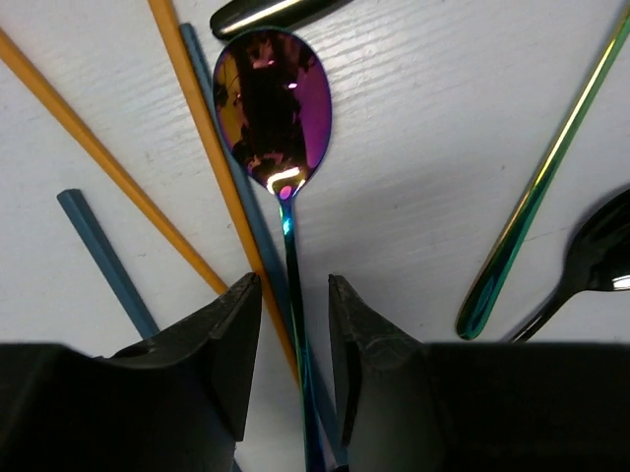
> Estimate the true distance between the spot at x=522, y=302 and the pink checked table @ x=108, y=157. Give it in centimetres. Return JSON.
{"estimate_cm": null}
> table visible? Return JSON.
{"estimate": true}
> Where in the image do you see a gold chopstick, and how far from the camera (in centimetres)? Return JSON.
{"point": [205, 128], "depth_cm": 14.3}
